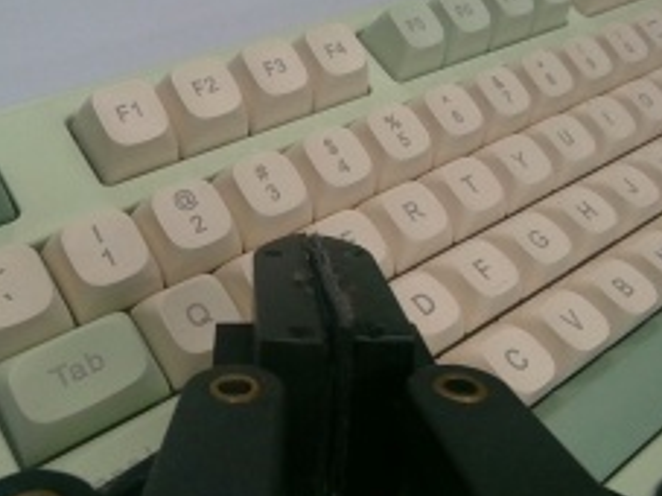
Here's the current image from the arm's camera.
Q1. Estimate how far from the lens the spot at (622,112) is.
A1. Around 18.9 centimetres.

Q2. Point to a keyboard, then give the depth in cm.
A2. (529,194), 16.3 centimetres

